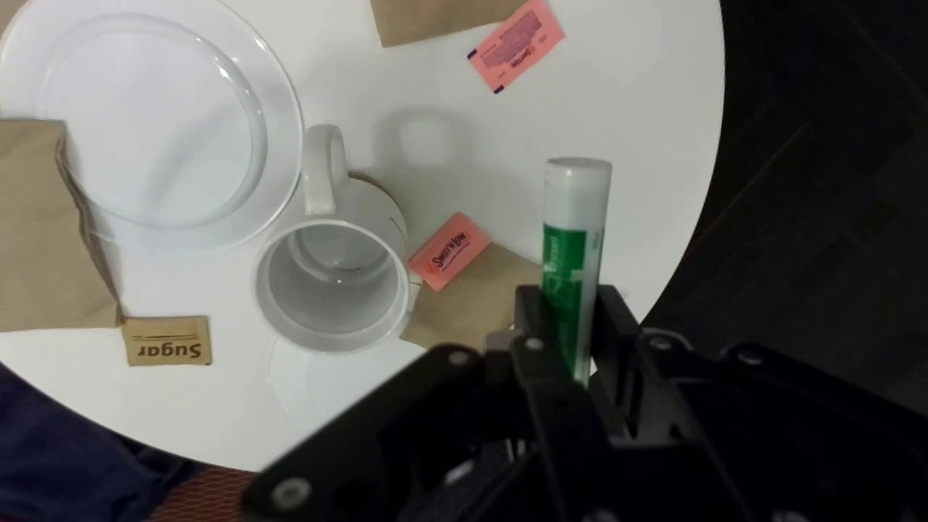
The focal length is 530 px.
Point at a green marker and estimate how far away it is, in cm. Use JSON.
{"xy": [578, 176], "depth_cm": 14.5}
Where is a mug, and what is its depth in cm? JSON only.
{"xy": [330, 270], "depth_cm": 41.0}
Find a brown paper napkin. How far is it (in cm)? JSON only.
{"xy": [59, 296], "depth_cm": 40.2}
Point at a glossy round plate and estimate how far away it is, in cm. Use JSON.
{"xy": [156, 73], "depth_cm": 34.5}
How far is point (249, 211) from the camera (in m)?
0.39
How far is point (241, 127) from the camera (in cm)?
36.4
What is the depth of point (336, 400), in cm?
48.3
